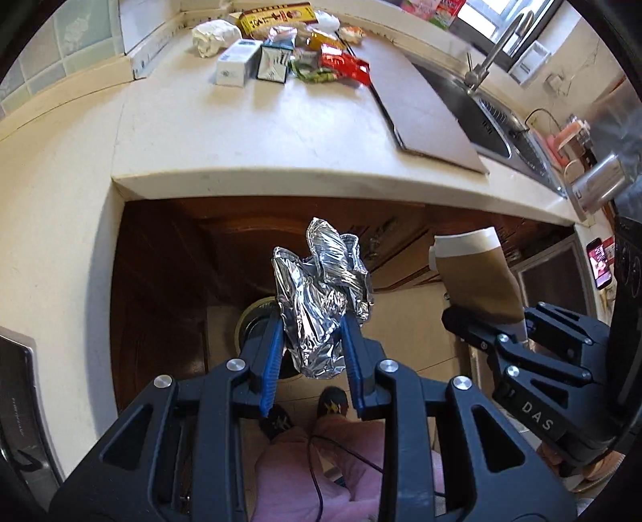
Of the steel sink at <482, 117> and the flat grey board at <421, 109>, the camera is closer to the flat grey board.
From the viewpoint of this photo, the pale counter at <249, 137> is 19.0 centimeters away.
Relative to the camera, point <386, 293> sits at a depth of 98.3 centimeters.
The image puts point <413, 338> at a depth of 95.1 centimeters.
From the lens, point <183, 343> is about 45.0 centimeters away.
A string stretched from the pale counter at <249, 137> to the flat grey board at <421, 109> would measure 25.0 centimeters.
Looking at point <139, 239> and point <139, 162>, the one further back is point <139, 239>.
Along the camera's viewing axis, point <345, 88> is 26.1 centimeters out.
